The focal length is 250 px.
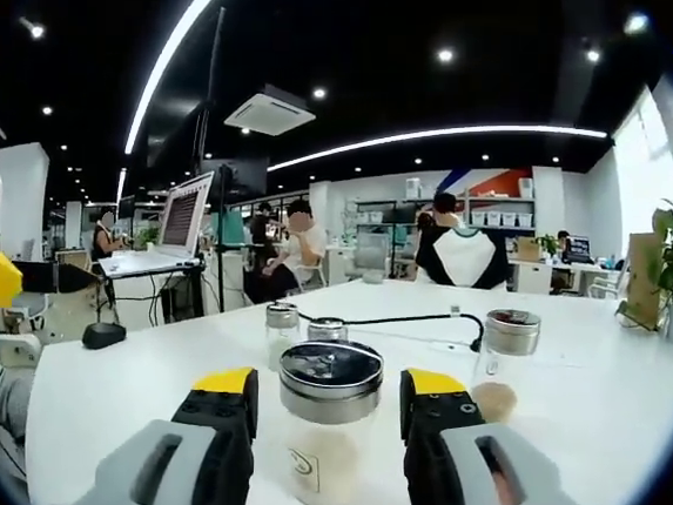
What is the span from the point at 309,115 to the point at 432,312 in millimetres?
2979

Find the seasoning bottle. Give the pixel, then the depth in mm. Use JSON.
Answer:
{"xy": [329, 443], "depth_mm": 93}

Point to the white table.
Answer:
(120, 390)

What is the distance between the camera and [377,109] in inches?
124.55

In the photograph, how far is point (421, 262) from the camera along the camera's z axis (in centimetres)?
112.9

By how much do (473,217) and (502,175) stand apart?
1151mm

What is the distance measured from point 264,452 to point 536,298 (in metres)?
0.904

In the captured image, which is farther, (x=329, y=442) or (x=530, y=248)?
(x=530, y=248)

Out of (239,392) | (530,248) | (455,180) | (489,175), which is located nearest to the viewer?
(239,392)

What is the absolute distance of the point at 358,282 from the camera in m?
1.001

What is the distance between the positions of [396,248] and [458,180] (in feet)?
7.759

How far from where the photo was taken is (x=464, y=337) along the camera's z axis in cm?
40.4

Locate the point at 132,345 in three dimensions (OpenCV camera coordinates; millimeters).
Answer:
(-348, 157, 293)

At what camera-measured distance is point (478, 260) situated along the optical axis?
103.1cm

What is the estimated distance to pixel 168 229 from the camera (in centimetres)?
68.1

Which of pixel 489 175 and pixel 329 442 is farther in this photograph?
pixel 489 175

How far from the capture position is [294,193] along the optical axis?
6.280 meters

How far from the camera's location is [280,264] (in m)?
2.100

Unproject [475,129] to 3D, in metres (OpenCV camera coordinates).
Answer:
(1.917, -1.702, 2.724)
